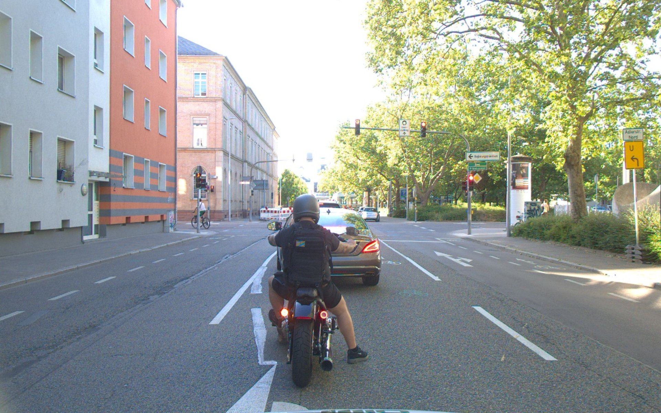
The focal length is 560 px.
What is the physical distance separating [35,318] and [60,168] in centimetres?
1131

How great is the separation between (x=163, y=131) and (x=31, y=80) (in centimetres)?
1355

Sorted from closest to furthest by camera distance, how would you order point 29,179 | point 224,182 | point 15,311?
point 15,311, point 29,179, point 224,182

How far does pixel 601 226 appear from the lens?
18.0 meters

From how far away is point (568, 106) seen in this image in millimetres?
20472

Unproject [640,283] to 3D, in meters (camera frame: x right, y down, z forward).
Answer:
(6.50, 1.63, 11.85)

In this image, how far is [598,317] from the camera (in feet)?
26.0

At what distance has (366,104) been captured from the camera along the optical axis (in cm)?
7433

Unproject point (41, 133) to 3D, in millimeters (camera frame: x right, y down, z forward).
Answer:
(-8733, -1964, 16463)

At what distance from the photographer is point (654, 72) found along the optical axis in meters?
20.8

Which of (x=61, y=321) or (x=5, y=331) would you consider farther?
(x=61, y=321)

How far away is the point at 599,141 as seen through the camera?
27.0m

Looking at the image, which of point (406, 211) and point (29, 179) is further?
point (406, 211)

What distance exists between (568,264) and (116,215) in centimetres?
1684

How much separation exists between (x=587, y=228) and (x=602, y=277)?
665 centimetres

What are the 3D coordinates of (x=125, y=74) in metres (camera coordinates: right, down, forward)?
(-8.85, -5.15, 23.31)

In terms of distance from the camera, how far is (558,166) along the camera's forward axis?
87.1ft

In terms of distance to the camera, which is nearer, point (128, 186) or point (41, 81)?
point (41, 81)

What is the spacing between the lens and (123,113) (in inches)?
910

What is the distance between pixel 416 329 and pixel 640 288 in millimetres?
6408

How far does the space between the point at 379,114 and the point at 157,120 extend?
93.0ft

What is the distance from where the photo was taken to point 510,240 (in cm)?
2418

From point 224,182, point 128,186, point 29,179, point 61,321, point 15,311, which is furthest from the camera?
point 224,182
